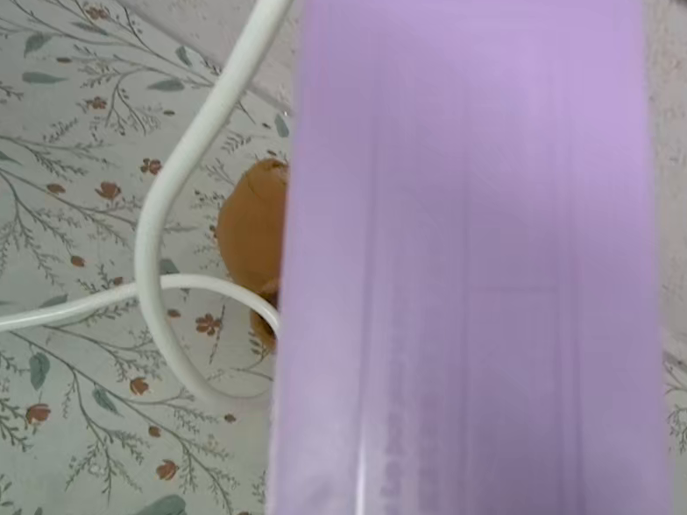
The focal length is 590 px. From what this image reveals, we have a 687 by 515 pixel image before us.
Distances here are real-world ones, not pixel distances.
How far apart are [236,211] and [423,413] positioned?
377 millimetres

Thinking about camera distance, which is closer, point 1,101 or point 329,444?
point 329,444

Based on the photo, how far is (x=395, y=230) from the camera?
0.085 meters

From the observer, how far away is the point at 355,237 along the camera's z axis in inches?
3.36

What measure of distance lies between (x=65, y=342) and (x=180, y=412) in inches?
3.26

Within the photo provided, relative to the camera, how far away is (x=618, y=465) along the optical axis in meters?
0.071

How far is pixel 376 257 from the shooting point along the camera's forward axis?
0.084m

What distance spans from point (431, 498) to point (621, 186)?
0.050 metres

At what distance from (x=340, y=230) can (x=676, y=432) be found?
1.848ft

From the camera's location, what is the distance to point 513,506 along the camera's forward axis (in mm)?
72

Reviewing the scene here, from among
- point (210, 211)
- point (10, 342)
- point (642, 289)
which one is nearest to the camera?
point (642, 289)

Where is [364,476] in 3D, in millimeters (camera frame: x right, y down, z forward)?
(3, 26, 75)

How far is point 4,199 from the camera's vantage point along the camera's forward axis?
1.536ft

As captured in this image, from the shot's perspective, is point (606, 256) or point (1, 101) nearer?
point (606, 256)

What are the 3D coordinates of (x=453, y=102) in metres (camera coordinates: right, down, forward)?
(0.017, -0.022, 0.089)

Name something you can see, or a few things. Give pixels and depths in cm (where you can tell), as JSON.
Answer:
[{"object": "white cord", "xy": [186, 163]}, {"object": "lavender power strip", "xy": [478, 235], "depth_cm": 8.3}]

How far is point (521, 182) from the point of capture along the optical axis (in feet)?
0.277

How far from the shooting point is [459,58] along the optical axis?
9.1 centimetres
